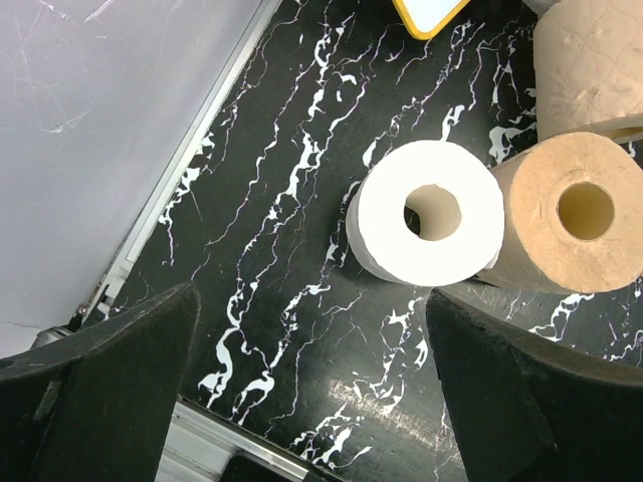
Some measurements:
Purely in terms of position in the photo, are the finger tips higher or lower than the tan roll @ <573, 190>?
Lower
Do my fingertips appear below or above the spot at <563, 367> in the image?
Above
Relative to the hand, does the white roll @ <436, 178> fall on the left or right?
Right
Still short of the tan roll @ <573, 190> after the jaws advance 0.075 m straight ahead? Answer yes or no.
Yes
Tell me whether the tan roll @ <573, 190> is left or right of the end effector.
Right
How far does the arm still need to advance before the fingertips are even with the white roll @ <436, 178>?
Approximately 13.2 cm
